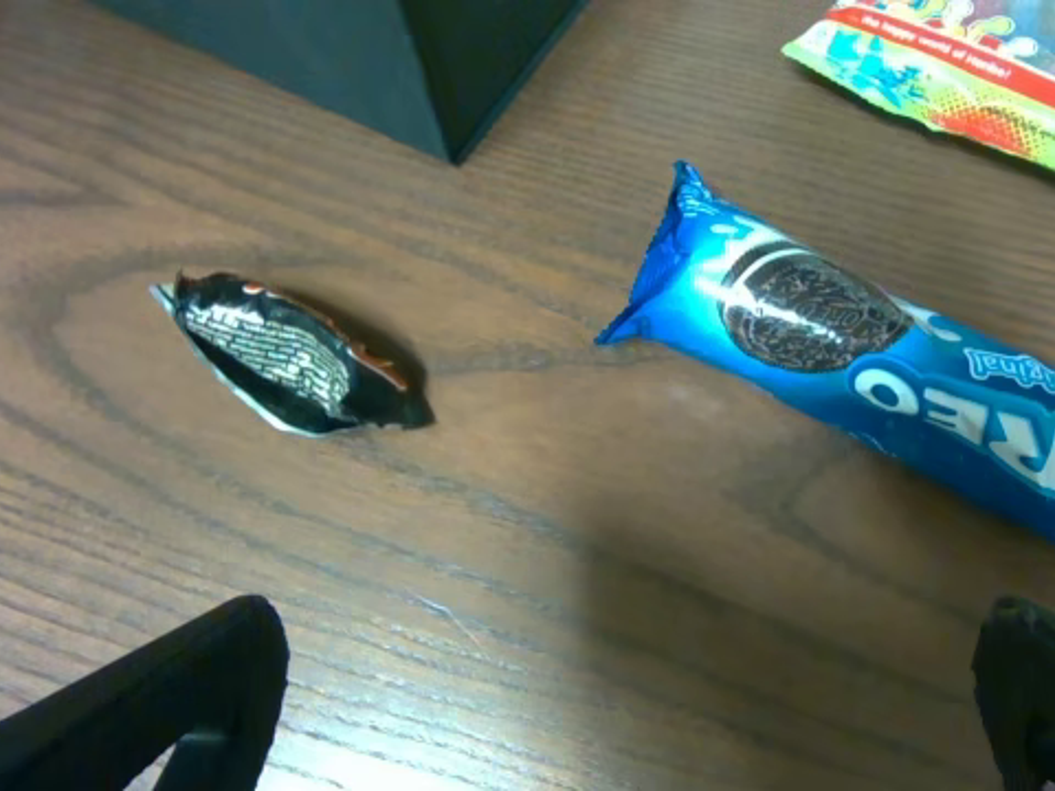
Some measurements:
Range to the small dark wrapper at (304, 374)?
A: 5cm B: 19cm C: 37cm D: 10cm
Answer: B
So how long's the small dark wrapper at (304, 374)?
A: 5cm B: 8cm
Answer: B
